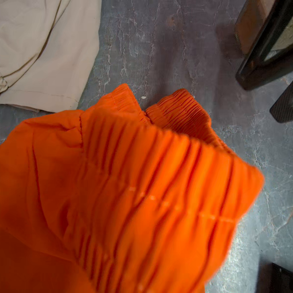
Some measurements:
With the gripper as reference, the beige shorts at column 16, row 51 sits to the left.
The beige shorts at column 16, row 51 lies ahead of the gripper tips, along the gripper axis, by 7 in.
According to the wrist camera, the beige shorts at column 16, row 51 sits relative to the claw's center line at 4 in up.
